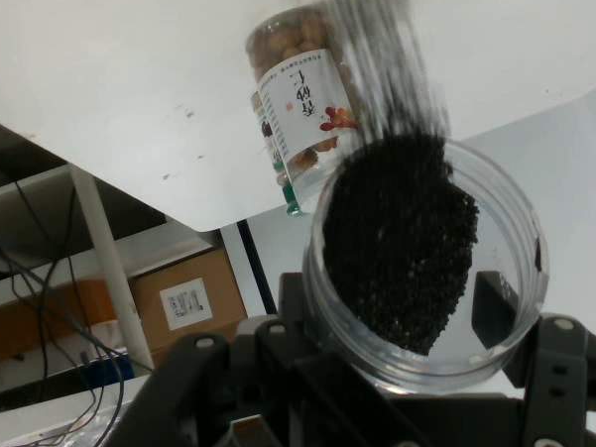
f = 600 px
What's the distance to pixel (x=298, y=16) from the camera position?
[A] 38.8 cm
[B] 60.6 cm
A
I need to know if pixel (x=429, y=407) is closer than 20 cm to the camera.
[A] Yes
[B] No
A
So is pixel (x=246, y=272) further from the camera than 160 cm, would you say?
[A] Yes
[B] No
B
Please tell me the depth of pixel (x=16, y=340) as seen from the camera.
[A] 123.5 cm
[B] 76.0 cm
A
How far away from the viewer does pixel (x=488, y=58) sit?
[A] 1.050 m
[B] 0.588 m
B
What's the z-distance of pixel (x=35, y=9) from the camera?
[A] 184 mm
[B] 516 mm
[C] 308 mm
C
